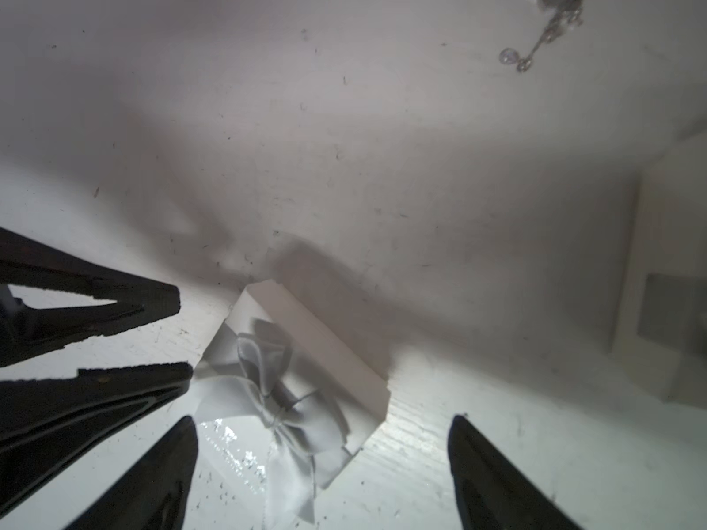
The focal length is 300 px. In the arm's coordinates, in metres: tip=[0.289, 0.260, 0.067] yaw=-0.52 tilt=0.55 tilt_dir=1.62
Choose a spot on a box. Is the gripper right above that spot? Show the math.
Box: at (290, 367)
Where the gripper would land: (341, 402)
Gap right in the picture: about -0.020 m
Gap up in the picture: about 0.011 m
Picture right, in the arm's axes = (cos(yaw), sin(yaw)) = (cos(-0.52), sin(-0.52)) = (0.868, -0.497)
Picture up, in the arm's axes = (-sin(yaw), cos(yaw)) = (0.497, 0.868)
Move = gap right * picture right + gap up * picture up = -0.020 * (0.868, -0.497) + 0.011 * (0.497, 0.868) = (-0.012, 0.019) m
Target = tip + move = (0.289, 0.260) + (-0.012, 0.019) = (0.277, 0.279) m
Length of the move = sqrt((-0.012)^2 + 0.019^2) = 0.022 m
Lined up (within 0.02 m)? 0.022 >= 0.02, so no
